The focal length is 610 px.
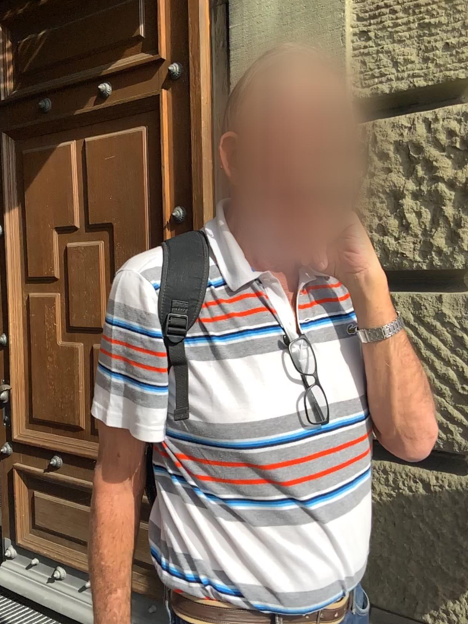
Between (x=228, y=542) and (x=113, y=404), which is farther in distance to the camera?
(x=113, y=404)

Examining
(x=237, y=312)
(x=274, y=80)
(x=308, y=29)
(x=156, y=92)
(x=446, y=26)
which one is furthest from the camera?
(x=156, y=92)

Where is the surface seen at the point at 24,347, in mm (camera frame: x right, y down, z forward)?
(-975, 164, 2838)

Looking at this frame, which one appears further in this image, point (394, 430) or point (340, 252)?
point (394, 430)

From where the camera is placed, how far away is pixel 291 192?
86cm

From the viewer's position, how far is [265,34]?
1.98 metres

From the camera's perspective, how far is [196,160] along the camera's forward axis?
2.10m

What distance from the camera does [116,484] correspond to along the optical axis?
101 cm

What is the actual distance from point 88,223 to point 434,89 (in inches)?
58.4

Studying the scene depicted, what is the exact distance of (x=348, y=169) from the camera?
6.02ft

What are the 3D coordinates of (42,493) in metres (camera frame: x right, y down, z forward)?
(-0.89, 0.84, 2.84)

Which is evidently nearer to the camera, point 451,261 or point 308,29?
point 451,261

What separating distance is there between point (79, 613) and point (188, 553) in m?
2.14

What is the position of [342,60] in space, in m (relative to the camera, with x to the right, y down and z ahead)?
(0.32, -0.74, 1.79)

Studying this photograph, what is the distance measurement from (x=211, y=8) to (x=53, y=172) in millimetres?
1013

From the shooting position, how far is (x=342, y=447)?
0.91 metres

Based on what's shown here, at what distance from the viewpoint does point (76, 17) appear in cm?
251

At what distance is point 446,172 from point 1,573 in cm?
284

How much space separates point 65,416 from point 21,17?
180cm

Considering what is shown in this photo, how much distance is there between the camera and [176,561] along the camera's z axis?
2.90 feet

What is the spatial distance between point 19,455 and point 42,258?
965mm

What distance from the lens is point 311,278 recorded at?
0.93 metres

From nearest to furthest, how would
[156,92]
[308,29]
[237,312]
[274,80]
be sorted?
1. [274,80]
2. [237,312]
3. [308,29]
4. [156,92]
